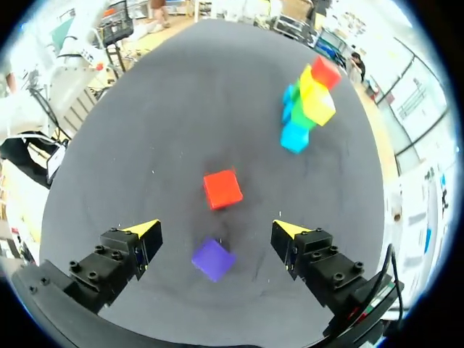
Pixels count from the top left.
(1) Can I get the width of the loose red cube at (222, 189)?
Solution: 0.032 m
(2) Quick one: depth of the loose red cube at (222, 189)?
Solution: 0.146 m
(3) Looking at this photo, what's the depth of the purple cube at (213, 259)?
Solution: 0.120 m
